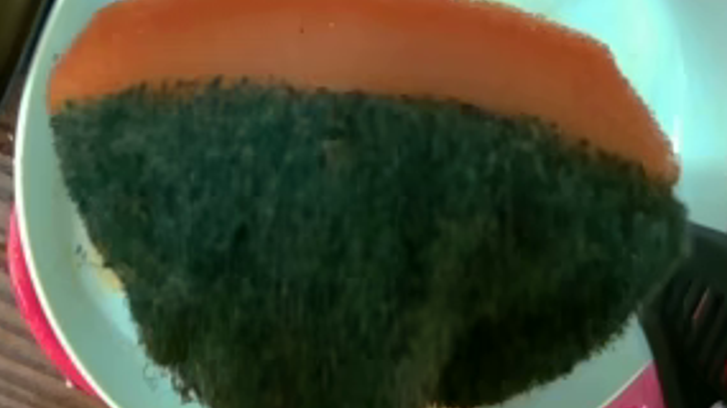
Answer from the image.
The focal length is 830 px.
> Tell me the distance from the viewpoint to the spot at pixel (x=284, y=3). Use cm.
6.8 centimetres, roughly.
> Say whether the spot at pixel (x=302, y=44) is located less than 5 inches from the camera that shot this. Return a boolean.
True
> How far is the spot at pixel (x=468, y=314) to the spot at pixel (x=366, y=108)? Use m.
Looks like 0.021 metres.
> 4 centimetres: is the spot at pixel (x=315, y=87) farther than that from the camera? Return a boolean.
True
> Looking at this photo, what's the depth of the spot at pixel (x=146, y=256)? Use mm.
Approximately 68 millimetres.
